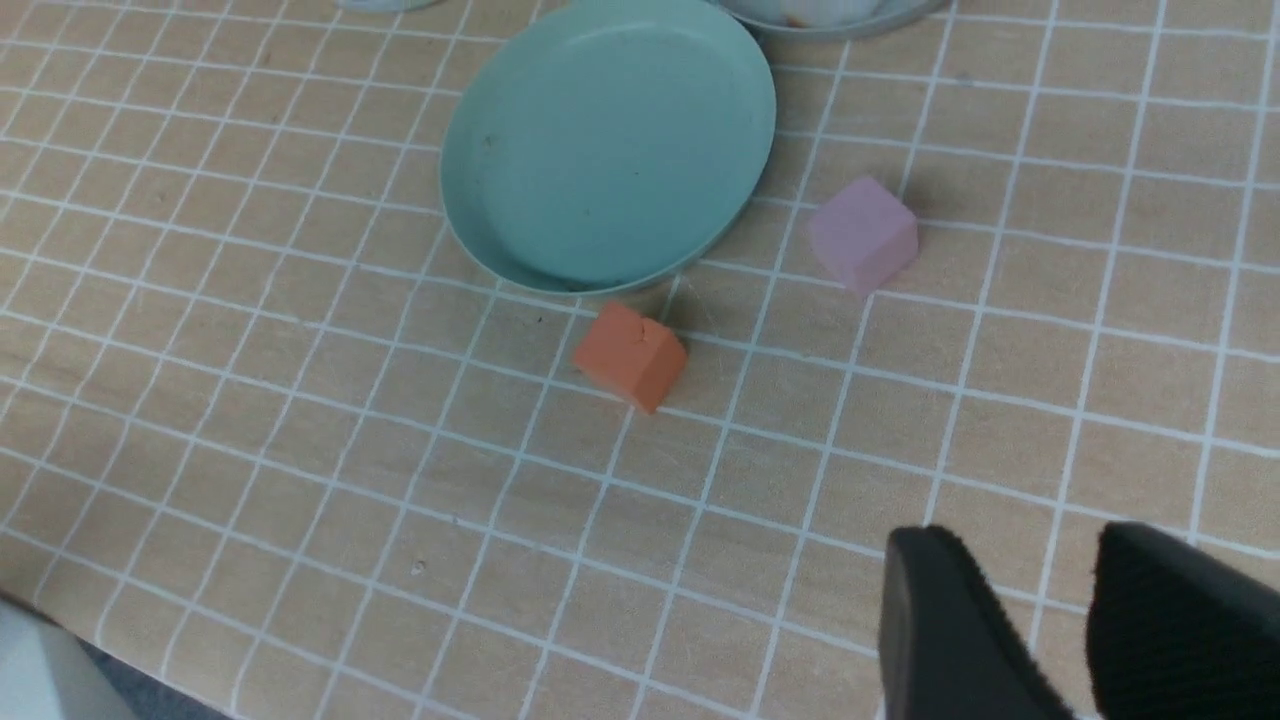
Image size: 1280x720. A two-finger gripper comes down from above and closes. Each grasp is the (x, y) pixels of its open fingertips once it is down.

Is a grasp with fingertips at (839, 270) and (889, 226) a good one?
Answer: No

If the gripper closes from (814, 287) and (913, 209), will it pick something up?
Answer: Yes

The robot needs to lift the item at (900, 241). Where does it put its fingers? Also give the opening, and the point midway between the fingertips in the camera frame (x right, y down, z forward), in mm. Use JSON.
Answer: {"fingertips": [[815, 292], [913, 203]], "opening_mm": 62, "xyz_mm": [96, -60, 424]}

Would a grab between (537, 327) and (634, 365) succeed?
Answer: No

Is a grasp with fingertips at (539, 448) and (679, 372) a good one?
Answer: No

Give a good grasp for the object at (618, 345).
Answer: [[600, 430], [678, 308]]

